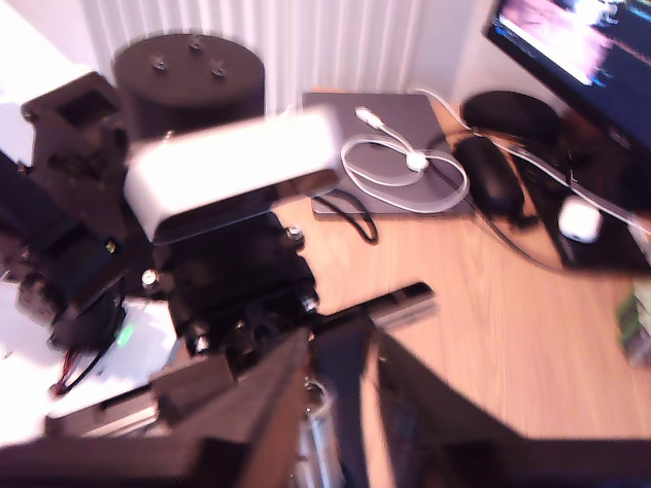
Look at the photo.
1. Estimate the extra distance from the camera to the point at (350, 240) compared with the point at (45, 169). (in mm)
362
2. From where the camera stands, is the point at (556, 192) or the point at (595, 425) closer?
point at (595, 425)
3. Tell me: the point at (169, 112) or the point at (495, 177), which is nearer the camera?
point at (169, 112)
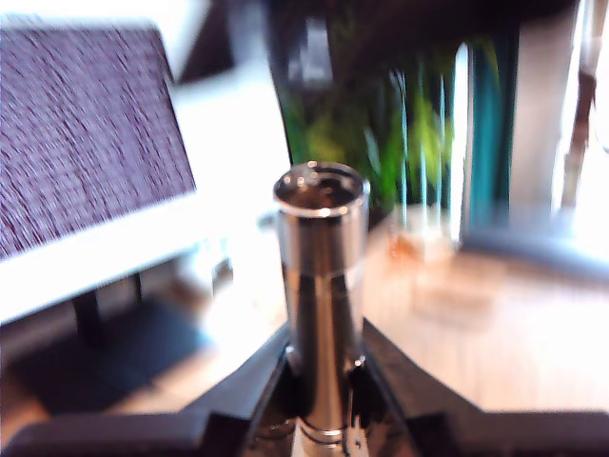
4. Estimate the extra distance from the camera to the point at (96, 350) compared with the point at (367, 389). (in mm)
417
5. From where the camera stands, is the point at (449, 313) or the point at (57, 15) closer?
point at (57, 15)
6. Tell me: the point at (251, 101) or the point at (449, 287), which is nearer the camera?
point at (251, 101)
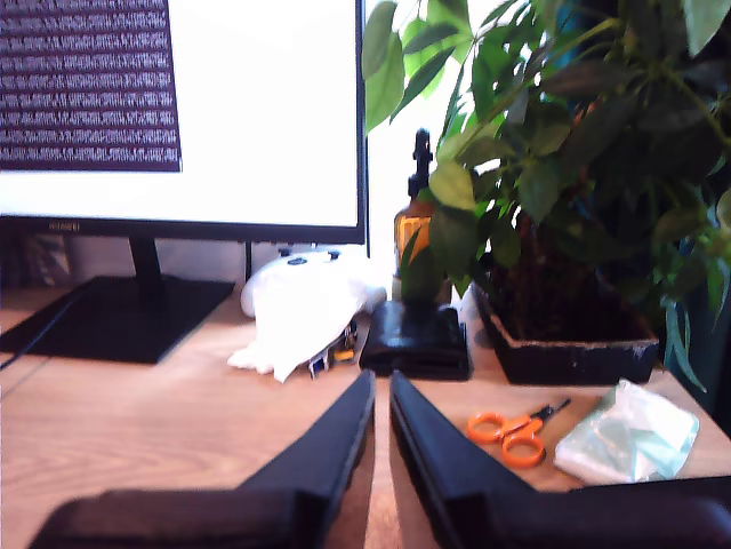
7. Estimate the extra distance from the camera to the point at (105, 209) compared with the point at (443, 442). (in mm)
375
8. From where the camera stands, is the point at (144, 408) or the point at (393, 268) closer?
point at (144, 408)
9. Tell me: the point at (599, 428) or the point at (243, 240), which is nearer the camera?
point at (599, 428)
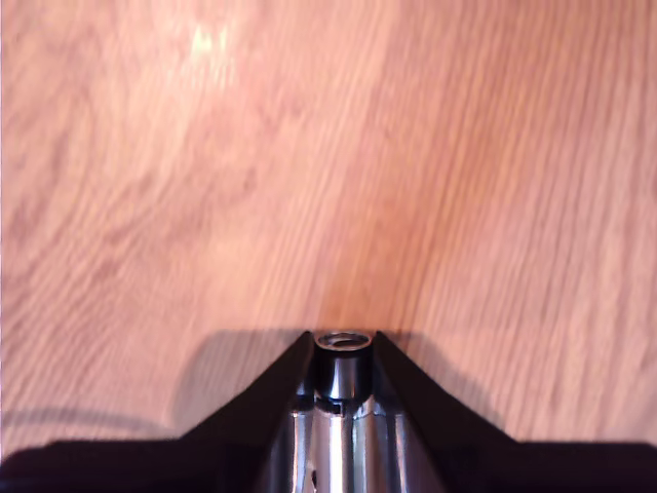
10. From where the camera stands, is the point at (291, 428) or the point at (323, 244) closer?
point at (291, 428)
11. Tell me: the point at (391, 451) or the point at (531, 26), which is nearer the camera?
point at (391, 451)
